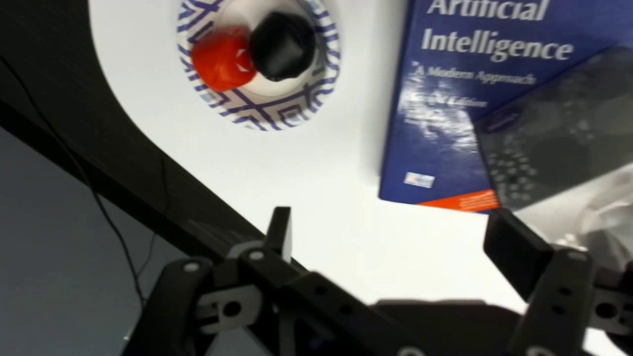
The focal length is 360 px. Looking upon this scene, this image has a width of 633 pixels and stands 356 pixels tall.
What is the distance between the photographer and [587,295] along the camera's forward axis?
0.09m

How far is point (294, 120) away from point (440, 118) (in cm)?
13.5

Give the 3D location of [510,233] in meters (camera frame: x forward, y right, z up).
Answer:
(0.140, 0.073, -0.021)

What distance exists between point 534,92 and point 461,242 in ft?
0.74

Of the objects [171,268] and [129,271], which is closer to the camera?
[171,268]

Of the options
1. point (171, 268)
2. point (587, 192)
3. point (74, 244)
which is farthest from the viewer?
point (74, 244)

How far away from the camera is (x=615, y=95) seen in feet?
0.74

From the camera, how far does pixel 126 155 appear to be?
148.4 cm

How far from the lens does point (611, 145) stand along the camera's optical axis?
0.20m

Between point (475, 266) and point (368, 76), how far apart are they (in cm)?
29.3

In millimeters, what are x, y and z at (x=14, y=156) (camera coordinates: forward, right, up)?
(1313, -1103, 82)

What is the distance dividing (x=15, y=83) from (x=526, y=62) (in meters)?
1.69

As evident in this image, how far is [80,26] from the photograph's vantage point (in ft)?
3.93

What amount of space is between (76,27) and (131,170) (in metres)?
0.57

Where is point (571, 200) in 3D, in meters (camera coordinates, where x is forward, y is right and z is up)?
(0.202, 0.140, -0.012)

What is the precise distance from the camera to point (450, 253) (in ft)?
1.54

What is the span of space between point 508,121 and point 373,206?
0.20 metres

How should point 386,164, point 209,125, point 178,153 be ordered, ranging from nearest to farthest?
point 386,164, point 209,125, point 178,153

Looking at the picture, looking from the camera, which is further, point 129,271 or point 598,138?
point 129,271

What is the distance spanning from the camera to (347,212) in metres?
0.46

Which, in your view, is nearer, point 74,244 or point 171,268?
point 171,268

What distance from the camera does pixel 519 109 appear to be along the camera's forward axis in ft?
0.93

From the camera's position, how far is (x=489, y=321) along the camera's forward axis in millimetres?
90
